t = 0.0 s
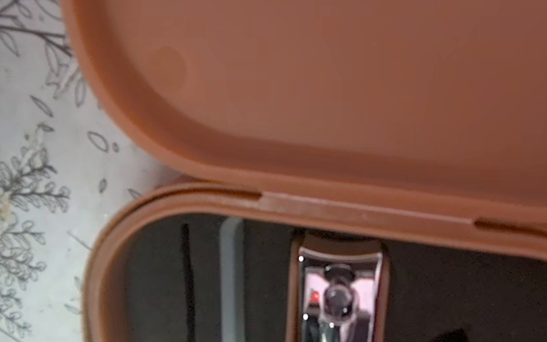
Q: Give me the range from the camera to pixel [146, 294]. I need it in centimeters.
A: 9.3 centimeters
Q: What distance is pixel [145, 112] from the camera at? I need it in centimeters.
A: 8.3 centimeters
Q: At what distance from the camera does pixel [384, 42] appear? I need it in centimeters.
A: 7.2 centimeters
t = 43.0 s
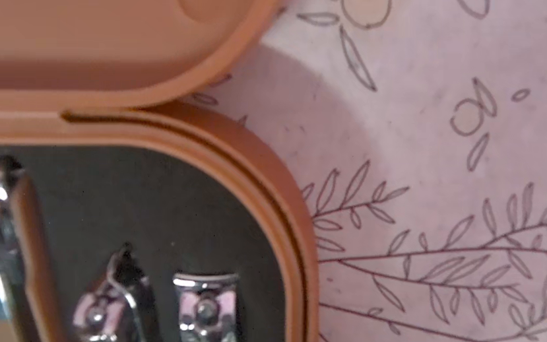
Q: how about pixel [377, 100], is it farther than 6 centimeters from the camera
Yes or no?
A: yes
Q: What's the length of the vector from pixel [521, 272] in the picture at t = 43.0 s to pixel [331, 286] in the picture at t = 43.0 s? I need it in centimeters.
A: 3.9 centimeters
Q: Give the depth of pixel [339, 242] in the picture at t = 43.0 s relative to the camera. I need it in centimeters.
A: 9.0 centimeters
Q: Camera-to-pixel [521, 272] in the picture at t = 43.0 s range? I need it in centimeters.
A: 8.5 centimeters
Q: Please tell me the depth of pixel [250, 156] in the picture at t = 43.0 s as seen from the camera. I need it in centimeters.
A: 7.7 centimeters
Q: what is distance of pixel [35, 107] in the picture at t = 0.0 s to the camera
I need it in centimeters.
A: 10.8 centimeters
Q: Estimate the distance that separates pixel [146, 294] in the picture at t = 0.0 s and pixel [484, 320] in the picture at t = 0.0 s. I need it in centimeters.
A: 6.7 centimeters
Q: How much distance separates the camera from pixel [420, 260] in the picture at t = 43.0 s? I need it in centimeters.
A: 8.8 centimeters
